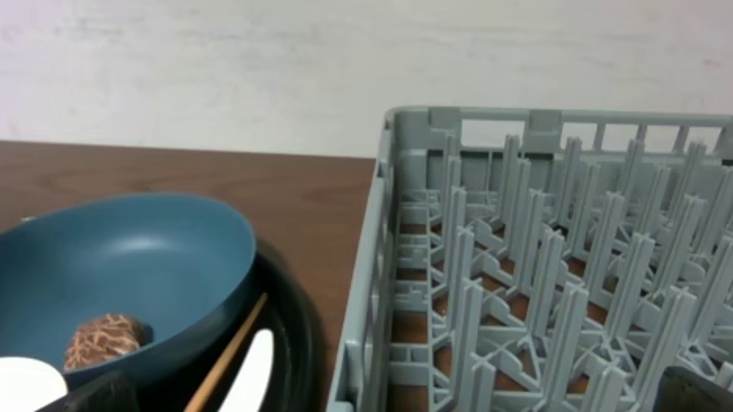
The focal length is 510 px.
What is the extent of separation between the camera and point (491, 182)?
0.492 meters

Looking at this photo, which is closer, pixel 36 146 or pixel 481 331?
pixel 481 331

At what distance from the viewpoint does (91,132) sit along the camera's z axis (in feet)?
2.220

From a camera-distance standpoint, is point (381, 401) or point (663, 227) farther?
point (663, 227)

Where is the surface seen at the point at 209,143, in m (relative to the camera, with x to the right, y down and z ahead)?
(-0.197, -0.078, 0.657)

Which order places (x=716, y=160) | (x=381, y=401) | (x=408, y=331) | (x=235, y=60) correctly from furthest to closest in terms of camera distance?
(x=235, y=60) → (x=716, y=160) → (x=408, y=331) → (x=381, y=401)

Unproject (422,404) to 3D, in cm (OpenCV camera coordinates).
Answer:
(3.3, 11.6, 29.0)

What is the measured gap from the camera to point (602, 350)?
0.314m

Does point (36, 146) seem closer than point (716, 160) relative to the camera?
No

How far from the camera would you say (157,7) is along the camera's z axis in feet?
1.935

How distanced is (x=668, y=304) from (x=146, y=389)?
0.956 ft

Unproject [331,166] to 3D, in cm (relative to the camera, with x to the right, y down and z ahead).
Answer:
(-4.1, -4.6, 61.0)

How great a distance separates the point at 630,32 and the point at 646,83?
60 mm

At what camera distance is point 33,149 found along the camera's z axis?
0.671 metres

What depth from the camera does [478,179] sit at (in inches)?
19.33

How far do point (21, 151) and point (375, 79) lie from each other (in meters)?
0.458

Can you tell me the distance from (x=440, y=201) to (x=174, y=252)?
0.768 ft

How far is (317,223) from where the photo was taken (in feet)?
1.622

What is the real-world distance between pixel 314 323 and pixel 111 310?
6.12 inches

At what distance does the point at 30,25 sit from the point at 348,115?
0.386 m

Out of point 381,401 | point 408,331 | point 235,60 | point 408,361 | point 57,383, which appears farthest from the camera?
point 235,60

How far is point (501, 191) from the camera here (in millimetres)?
470

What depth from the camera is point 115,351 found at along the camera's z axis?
0.997 ft
